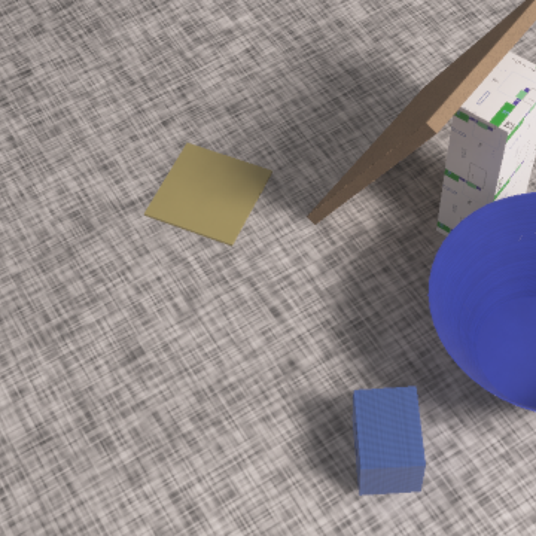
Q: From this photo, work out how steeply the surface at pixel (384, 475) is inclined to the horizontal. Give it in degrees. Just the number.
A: 89
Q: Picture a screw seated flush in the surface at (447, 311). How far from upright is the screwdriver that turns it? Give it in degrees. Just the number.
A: 63
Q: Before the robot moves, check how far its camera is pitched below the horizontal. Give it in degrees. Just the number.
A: 58
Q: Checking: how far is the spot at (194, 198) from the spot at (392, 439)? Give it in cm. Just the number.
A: 30
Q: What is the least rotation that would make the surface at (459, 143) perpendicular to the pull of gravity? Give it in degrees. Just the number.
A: 90
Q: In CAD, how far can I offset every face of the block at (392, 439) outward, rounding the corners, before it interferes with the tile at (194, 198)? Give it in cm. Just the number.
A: 19
